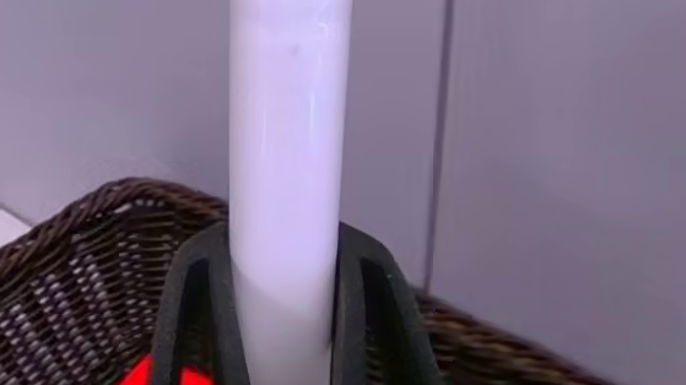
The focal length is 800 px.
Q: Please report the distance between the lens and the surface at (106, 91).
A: It's 43.1 centimeters away.
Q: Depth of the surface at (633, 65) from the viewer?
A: I'd estimate 25.3 centimeters.
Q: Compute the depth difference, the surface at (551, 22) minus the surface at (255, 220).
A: The surface at (551, 22) is 15.6 centimeters farther back.
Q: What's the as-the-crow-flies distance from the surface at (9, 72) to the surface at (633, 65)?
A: approx 37.5 centimeters
